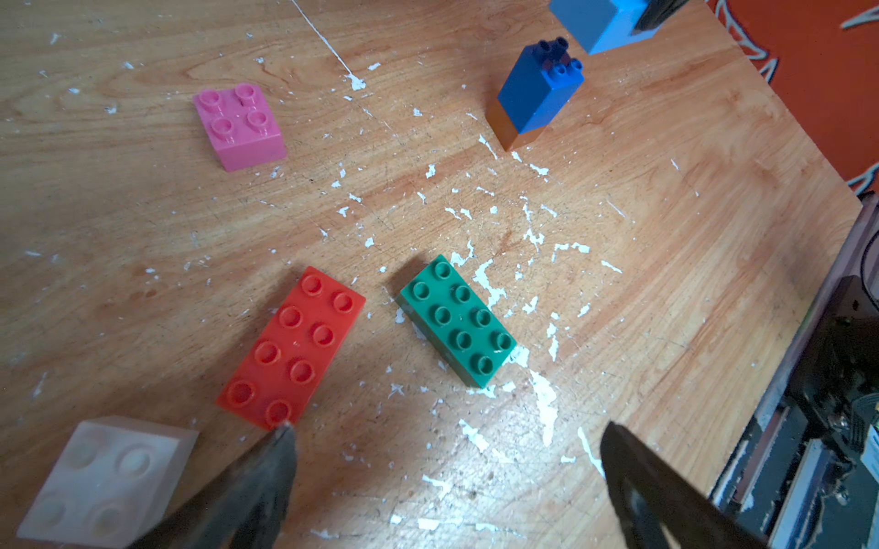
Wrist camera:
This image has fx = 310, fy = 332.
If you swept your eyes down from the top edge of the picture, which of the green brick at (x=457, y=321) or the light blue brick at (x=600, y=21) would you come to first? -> the light blue brick
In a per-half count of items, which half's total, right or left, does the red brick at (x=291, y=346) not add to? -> right
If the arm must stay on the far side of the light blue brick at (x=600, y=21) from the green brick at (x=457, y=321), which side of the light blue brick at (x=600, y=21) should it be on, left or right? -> right
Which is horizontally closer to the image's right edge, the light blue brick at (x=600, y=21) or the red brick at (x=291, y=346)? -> the light blue brick
